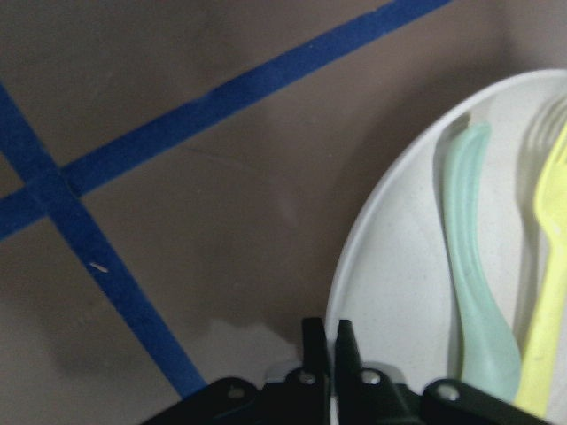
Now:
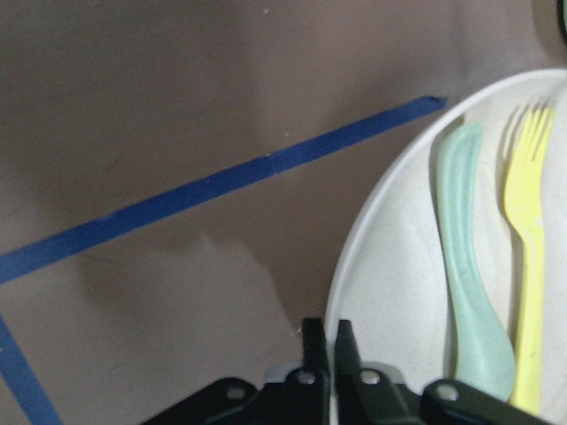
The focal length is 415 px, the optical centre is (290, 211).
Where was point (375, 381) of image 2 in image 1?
on the gripper
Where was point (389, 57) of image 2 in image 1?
out of view
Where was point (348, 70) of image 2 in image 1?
out of view
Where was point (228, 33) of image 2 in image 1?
out of view
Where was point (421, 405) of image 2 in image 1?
on the gripper
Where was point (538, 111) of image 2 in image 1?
out of view
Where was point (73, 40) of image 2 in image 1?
out of view
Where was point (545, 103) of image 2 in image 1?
out of view
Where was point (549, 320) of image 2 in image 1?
out of view
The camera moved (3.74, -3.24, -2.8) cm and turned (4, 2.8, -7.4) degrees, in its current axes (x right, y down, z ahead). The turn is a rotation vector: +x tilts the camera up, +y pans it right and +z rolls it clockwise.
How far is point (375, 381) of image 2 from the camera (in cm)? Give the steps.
Same point in image 1: it moves with the camera, so can't triangulate
Depth by eye ≈ 10.4 cm
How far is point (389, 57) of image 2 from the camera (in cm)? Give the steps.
Same point in image 1: out of view, so can't triangulate
Depth by eye ≈ 20.1 cm
